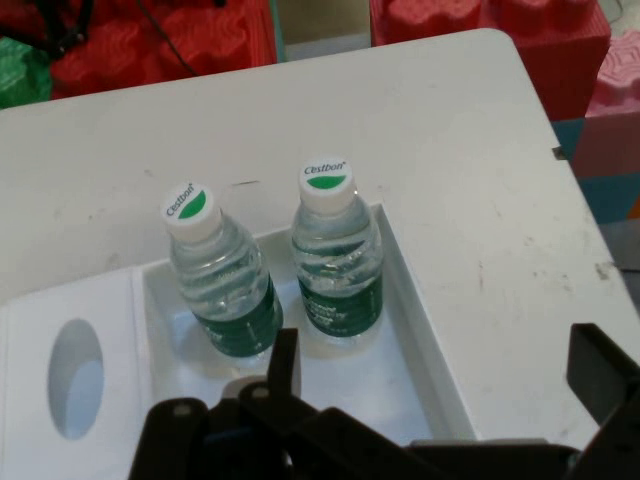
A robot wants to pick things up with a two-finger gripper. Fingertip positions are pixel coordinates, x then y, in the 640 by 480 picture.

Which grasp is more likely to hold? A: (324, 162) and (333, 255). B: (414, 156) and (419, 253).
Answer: A

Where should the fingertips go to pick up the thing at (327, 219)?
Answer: [[288, 211], [372, 201]]

